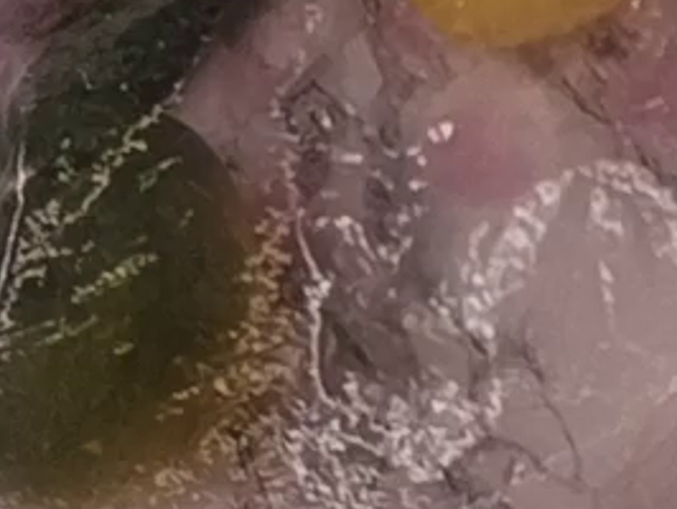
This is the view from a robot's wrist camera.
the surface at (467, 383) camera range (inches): 6
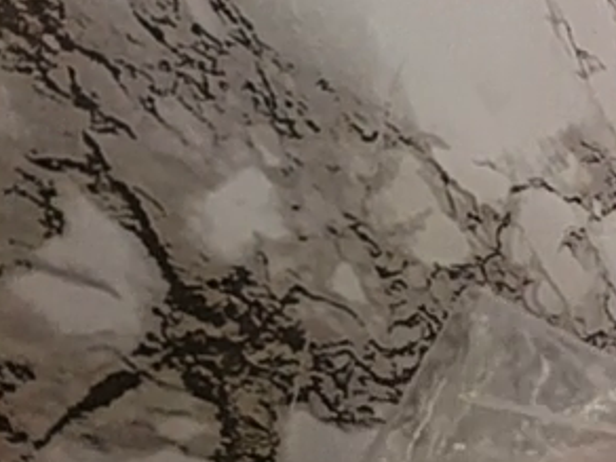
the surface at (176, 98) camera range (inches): 4
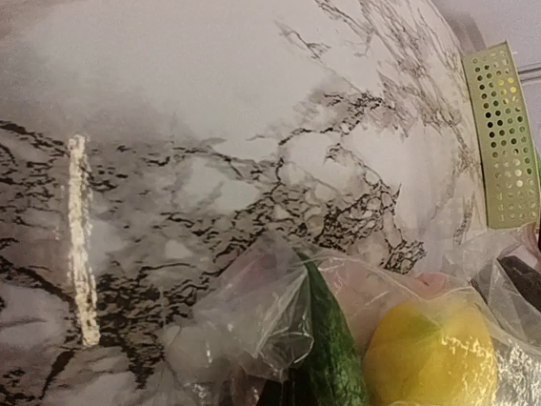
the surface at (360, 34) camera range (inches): 7
